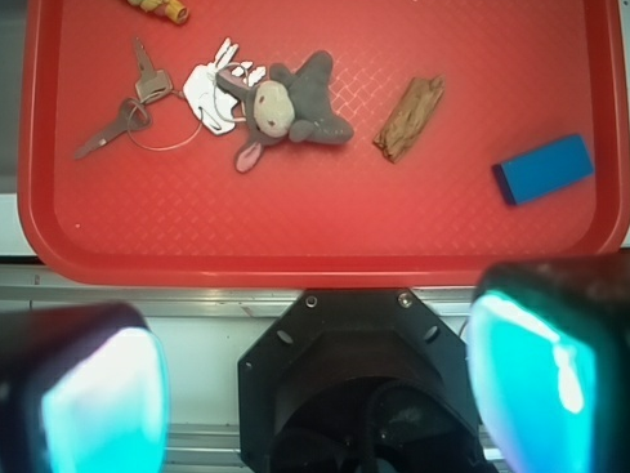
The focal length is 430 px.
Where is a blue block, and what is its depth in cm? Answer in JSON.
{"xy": [543, 170], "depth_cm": 28.1}
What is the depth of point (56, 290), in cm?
28.4
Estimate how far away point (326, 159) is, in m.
0.287
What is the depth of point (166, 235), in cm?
28.1
